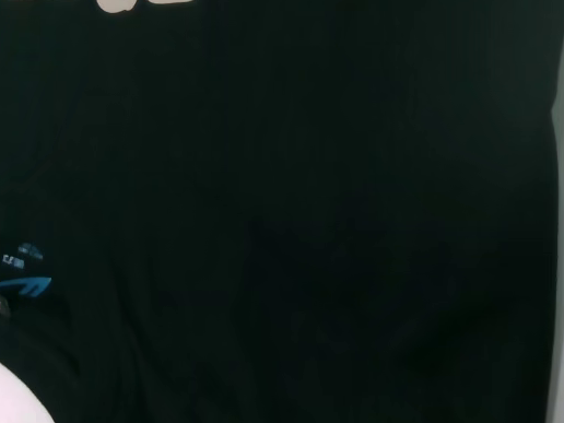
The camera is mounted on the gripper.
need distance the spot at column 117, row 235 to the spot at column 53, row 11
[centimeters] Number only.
13.2
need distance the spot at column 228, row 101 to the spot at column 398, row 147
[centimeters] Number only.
8.3
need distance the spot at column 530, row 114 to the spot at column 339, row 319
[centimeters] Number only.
9.8
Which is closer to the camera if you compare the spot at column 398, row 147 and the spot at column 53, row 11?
spot at column 398, row 147
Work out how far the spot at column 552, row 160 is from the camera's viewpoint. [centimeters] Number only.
20.8
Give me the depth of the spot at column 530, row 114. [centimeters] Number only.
21.2
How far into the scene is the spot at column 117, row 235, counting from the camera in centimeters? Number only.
31.1
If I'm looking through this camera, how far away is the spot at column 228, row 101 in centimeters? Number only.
28.2
